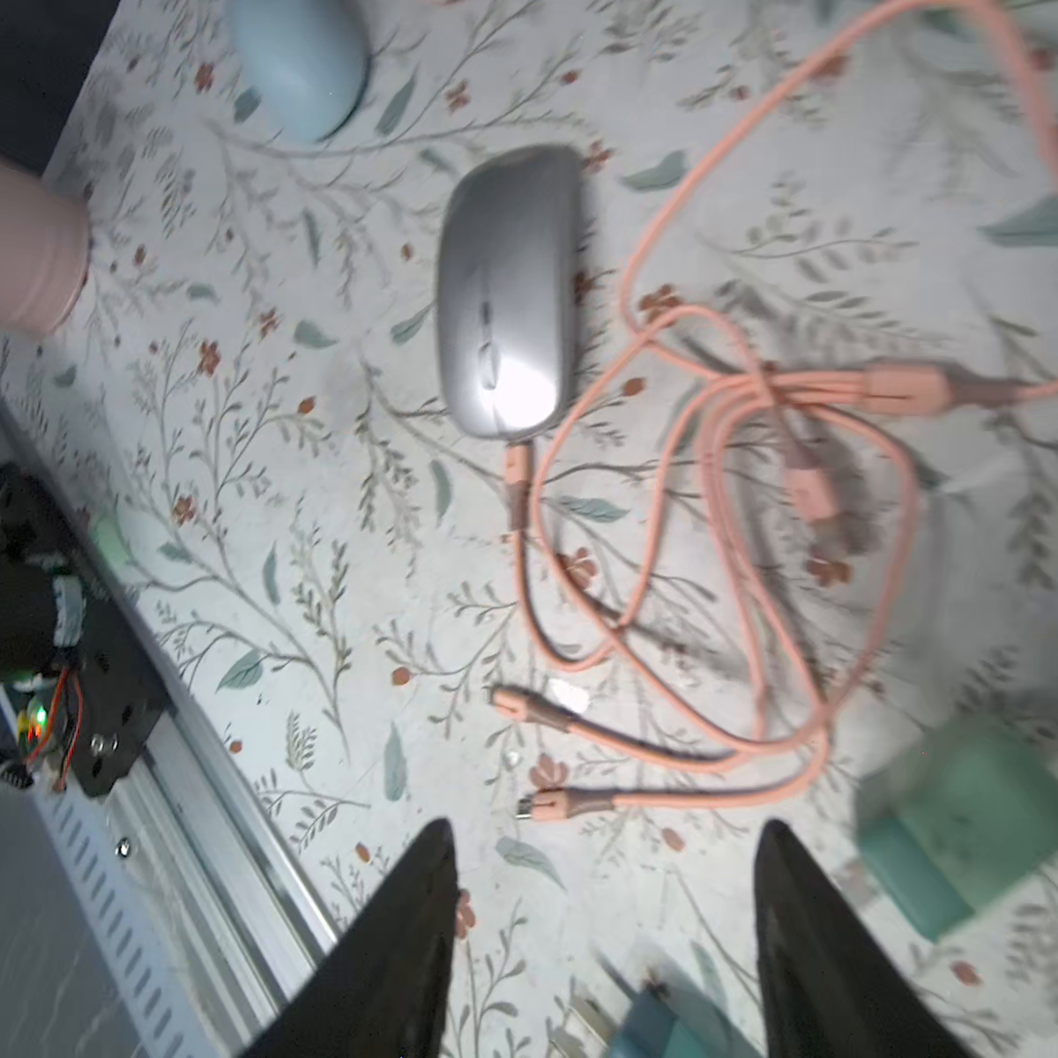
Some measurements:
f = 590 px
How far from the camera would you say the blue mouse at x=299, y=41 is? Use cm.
27.4 cm
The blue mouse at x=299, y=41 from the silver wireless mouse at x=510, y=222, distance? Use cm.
15.6 cm
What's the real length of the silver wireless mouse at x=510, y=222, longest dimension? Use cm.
10.6 cm
